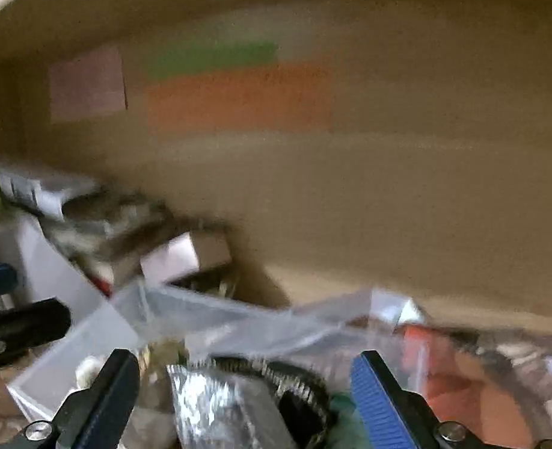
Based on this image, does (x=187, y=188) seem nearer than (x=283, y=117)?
No

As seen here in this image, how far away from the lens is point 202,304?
29.5 cm

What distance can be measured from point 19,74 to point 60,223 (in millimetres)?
300

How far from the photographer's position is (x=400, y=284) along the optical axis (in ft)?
1.177

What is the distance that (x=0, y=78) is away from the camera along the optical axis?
40.9 centimetres

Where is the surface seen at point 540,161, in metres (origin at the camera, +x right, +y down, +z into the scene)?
(0.235, -0.062, 0.264)

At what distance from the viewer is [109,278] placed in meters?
0.353

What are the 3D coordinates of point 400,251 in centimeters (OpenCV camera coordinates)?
(12.2, 2.4, 34.8)

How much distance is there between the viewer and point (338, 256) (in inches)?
14.74

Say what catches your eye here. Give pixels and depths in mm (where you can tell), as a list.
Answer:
- silvery crinkled pouch (221, 424): 173 mm
- loose clear bag (314, 324)

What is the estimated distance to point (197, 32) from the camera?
0.336 metres

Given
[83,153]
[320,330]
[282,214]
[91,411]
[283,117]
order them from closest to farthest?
1. [91,411]
2. [320,330]
3. [283,117]
4. [282,214]
5. [83,153]

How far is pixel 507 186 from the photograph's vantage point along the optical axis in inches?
11.24

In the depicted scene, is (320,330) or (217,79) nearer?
(320,330)

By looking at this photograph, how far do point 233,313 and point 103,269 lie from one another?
0.160 metres

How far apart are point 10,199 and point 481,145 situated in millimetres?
476

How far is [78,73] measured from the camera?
1.318 ft

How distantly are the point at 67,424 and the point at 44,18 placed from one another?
0.284 m
